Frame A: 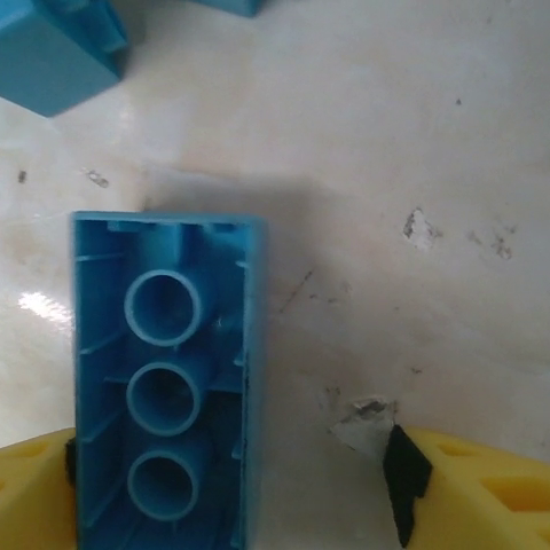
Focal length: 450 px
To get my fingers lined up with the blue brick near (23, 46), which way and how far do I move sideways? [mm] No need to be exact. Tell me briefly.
Close to 36 millimeters left.

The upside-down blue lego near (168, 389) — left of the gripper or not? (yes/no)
yes

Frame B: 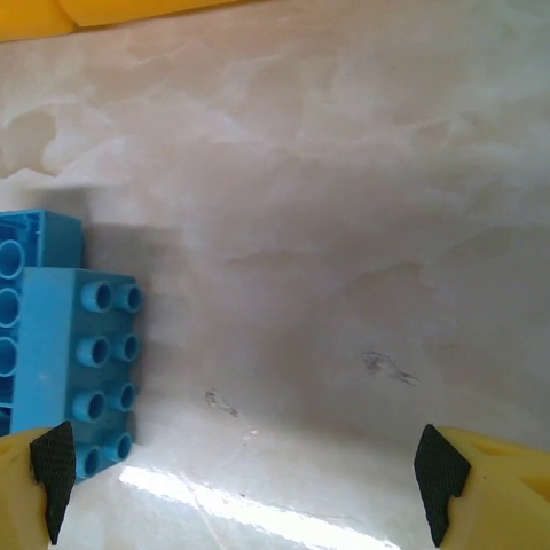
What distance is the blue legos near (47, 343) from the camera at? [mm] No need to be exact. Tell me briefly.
About 130 millimeters from the camera.

